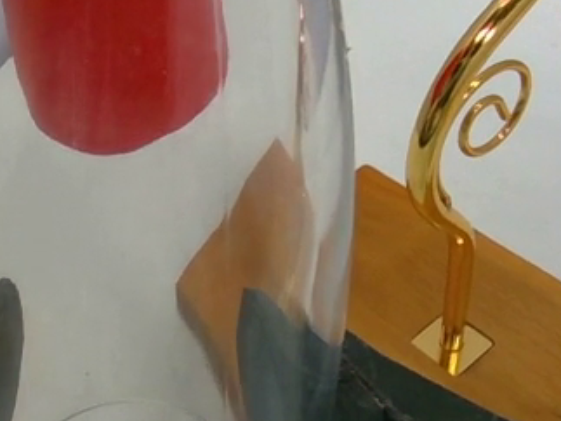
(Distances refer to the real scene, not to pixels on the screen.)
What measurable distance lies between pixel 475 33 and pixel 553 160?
0.792 feet

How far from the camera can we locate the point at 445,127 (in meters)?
0.235

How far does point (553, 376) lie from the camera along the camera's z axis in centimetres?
33.0

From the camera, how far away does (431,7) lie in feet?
1.865

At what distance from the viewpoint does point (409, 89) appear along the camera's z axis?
1.656 feet

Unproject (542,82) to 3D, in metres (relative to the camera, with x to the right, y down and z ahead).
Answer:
(0.158, -0.078, 0.498)

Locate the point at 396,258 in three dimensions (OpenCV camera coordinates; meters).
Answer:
(0.054, 0.023, 0.380)

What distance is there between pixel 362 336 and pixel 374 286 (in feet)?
0.095

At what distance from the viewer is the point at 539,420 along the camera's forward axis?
316 millimetres

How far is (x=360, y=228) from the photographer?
1.295 ft

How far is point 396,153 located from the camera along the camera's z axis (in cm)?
46.1

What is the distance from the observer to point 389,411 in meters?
0.092

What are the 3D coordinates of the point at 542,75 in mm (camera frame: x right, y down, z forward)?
(159, -83, 502)

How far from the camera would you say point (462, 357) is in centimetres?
33.9
